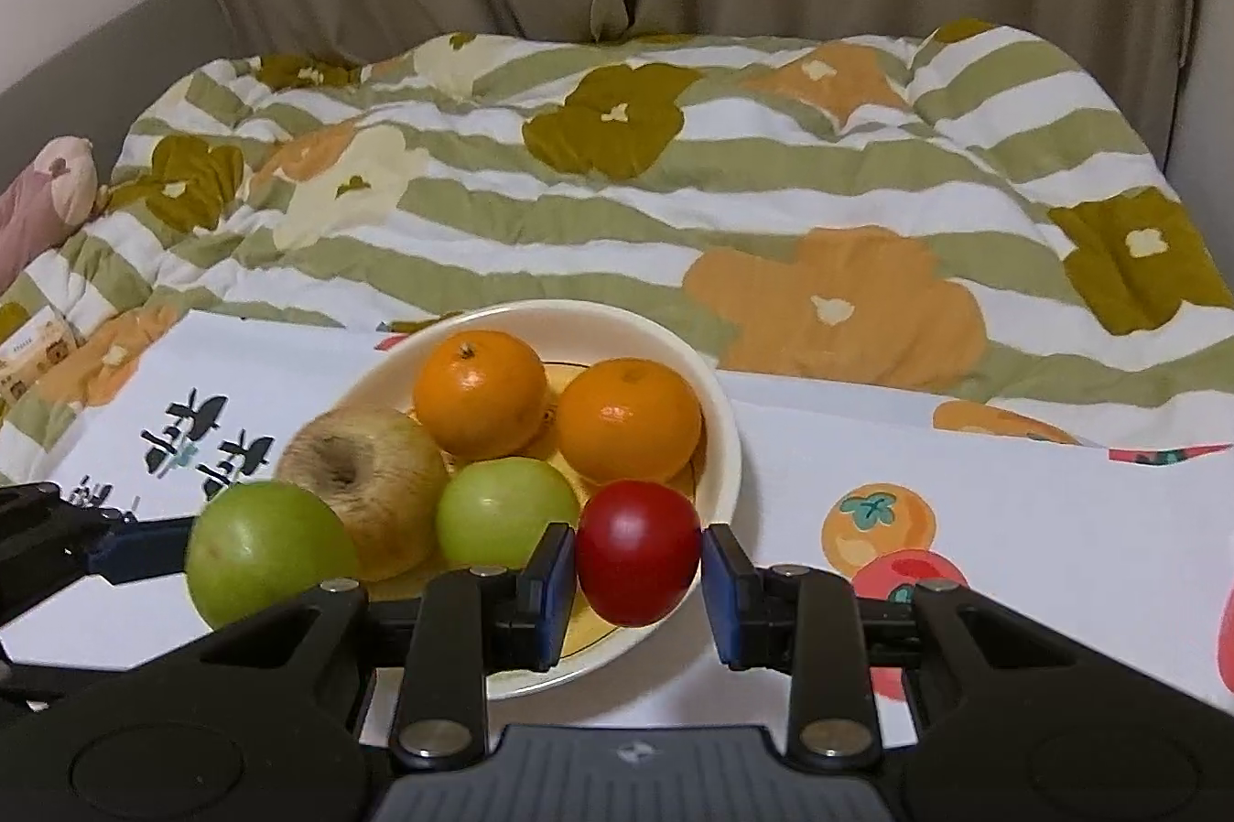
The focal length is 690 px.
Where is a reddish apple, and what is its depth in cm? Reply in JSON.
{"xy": [640, 527], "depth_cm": 13.5}
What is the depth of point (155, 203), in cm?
93.5
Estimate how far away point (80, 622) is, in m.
0.270
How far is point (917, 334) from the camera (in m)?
0.554
